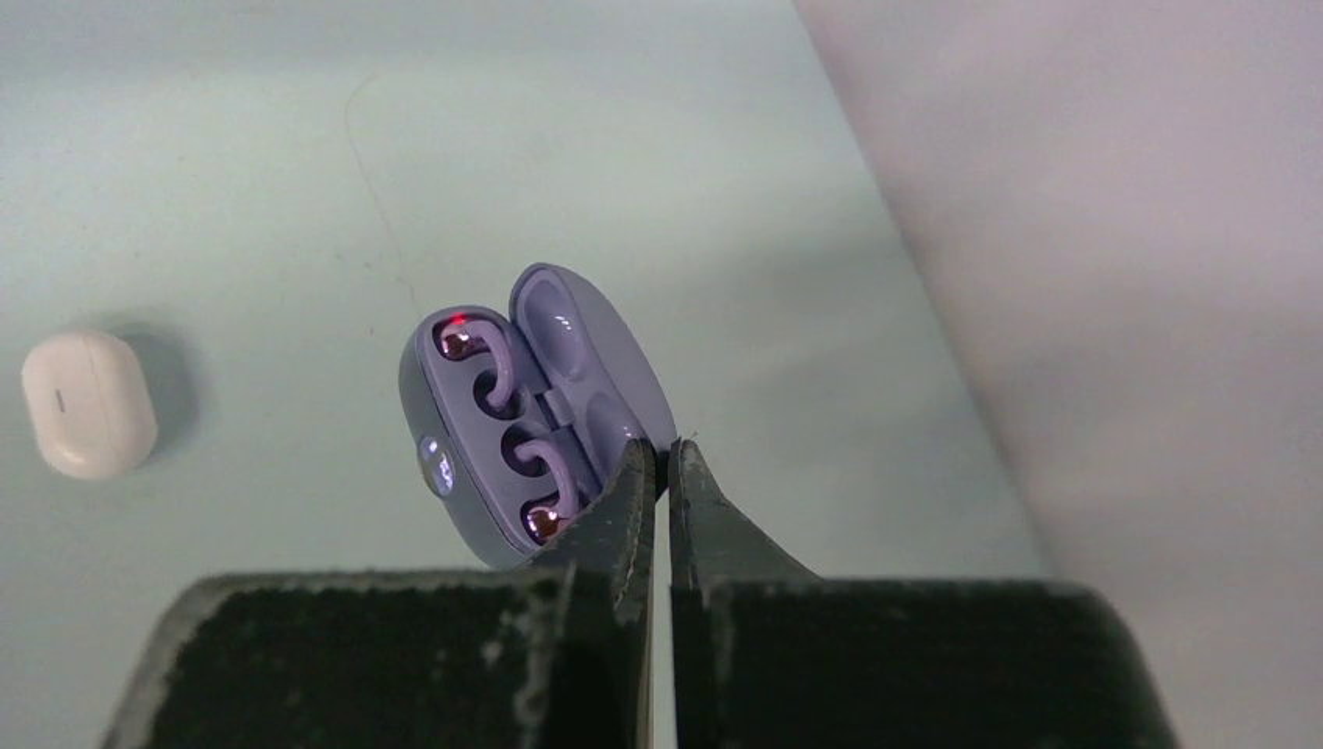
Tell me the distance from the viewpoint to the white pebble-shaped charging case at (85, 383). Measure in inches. About 11.1 in.
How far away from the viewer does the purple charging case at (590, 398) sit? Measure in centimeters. About 14.9 cm.
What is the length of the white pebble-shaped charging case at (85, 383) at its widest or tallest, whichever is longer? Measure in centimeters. About 6.6 cm.
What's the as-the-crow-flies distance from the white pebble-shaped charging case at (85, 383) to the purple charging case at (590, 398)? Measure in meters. About 0.267 m.
